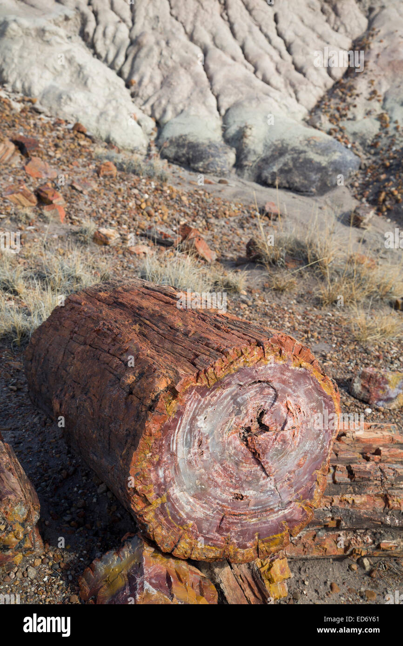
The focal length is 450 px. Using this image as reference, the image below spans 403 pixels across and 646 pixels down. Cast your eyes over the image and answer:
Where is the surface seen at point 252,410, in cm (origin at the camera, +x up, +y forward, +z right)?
(-37, 194, 22)

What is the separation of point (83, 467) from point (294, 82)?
1061cm

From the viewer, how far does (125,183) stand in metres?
7.26

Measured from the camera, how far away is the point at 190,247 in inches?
218

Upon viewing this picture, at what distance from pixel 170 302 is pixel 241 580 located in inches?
56.3

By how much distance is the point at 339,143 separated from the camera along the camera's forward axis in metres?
9.33

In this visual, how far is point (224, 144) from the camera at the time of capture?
9.33m

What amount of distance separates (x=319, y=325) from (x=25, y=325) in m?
2.81

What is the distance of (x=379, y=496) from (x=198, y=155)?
788cm

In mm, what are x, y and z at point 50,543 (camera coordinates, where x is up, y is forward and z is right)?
(-1068, 2191, -732)

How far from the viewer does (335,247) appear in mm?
5633

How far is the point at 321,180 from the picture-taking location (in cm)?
885

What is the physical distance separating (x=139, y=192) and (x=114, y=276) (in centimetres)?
271

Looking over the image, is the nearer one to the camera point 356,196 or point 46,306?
point 46,306

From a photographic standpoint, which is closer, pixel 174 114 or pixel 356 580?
pixel 356 580

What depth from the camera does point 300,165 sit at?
29.1ft

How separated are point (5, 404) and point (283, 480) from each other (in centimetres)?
210

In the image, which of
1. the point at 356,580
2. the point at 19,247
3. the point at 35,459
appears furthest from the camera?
the point at 19,247

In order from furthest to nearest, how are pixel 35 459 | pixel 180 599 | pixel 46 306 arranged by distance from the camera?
pixel 46 306 → pixel 35 459 → pixel 180 599

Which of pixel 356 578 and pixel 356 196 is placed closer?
pixel 356 578

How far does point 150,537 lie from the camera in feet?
6.20

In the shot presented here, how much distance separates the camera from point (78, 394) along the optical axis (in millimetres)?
2283

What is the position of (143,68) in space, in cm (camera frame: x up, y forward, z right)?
(567, 1005, -130)
